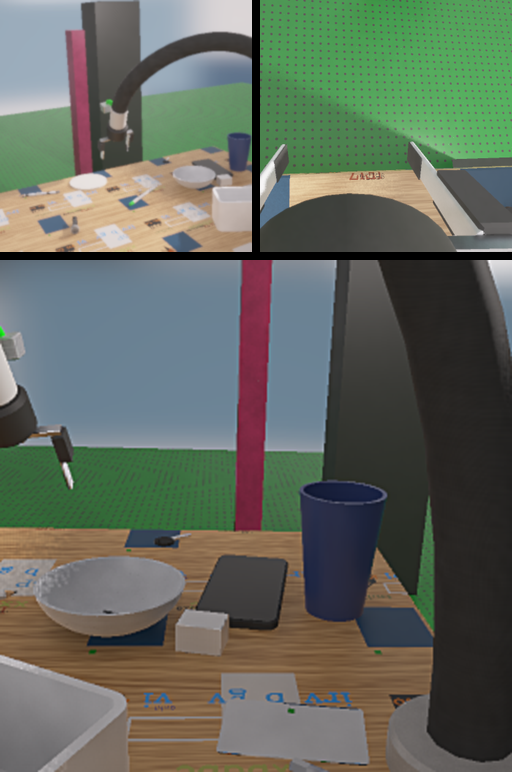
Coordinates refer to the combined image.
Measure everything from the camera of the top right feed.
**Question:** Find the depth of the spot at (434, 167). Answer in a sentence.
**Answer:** The estimated depth of the spot at (434, 167) from the camera is 1.081 metres.

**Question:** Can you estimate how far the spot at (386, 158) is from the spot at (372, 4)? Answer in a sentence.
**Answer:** The actual distance between the spot at (372, 4) and the spot at (386, 158) is close to 0.843 metres.

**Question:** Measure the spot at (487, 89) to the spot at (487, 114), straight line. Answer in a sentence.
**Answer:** From the spot at (487, 89) to the spot at (487, 114) it is 0.144 metres.

